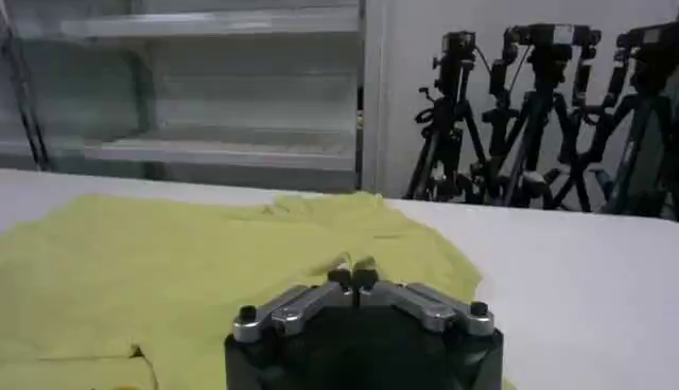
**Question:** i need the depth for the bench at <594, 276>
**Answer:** 31.8cm.

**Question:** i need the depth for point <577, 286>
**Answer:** 30.2cm.

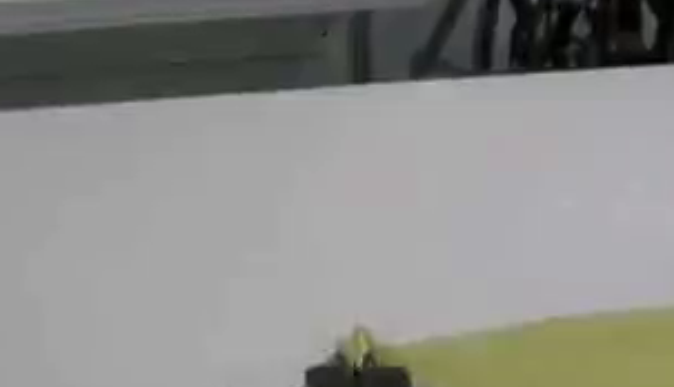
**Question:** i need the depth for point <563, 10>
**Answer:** 102.5cm.

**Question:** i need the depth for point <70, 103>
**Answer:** 116.2cm.

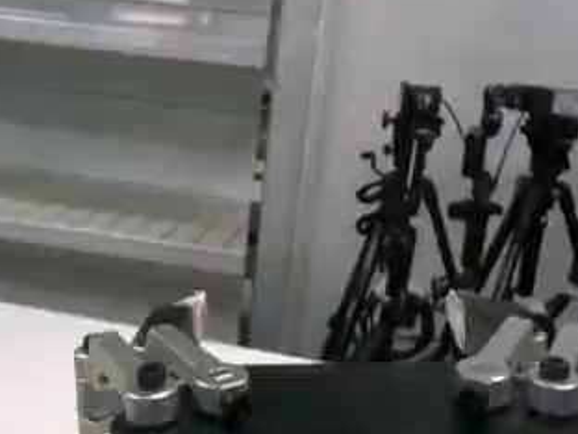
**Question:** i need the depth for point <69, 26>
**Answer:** 104.6cm.

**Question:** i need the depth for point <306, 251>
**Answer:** 154.4cm.

